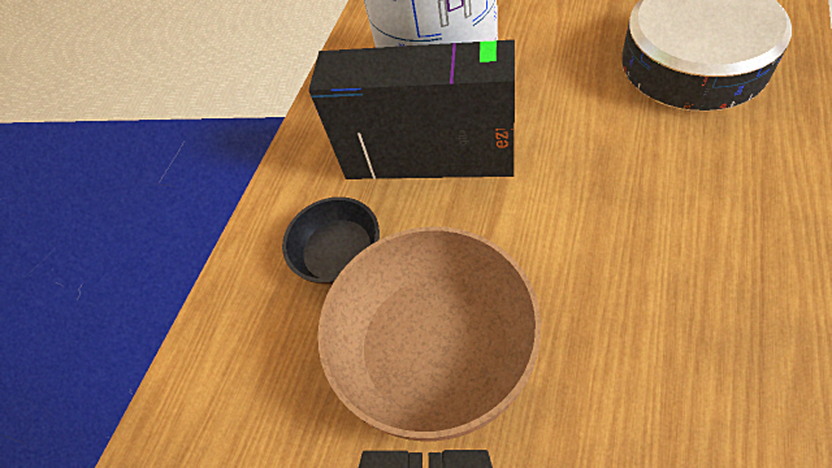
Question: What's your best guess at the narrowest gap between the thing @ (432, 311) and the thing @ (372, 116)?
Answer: 55mm

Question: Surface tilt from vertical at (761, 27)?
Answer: 90°

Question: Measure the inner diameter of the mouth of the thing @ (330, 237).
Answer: 49mm

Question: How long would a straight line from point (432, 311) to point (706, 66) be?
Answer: 196mm

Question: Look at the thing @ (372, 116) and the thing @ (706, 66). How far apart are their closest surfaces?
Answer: 80mm

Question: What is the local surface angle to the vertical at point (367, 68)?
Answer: 90°

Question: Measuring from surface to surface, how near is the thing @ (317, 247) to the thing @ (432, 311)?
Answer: 8mm

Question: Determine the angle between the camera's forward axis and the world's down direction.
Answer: 33°

